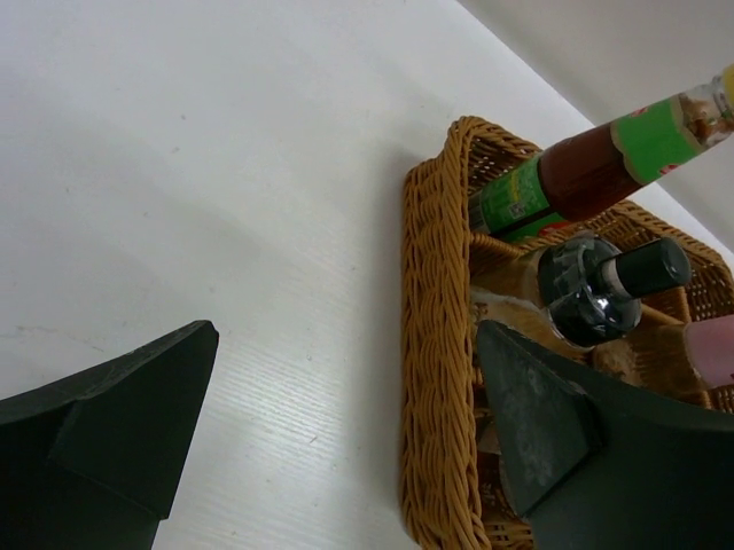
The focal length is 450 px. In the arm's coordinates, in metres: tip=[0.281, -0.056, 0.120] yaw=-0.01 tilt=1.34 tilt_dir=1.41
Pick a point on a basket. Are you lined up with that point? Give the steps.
Basket: at (439, 484)
Spot straight below the gripper: (240, 384)
Offset right in the image ≈ 0.095 m
Offset up in the image ≈ -0.048 m
Image right, in the arm's axes = (cos(yaw), sin(yaw)) = (cos(-0.01), sin(-0.01)) = (1.000, -0.010)
Image up, in the arm's axes = (-sin(yaw), cos(yaw)) = (0.010, 1.000)
Move = offset right × image right + offset up × image up = 0.095 × (1.000, -0.010) + (-0.048) × (0.010, 1.000) = (0.095, -0.049) m
New position = tip + move = (0.281, -0.056) + (0.095, -0.049) = (0.376, -0.105) m
Distance to move = √(0.095² + (-0.049)²) = 0.107 m
Lined up (within 0.02 m)? 0.107 ≥ 0.02, so no
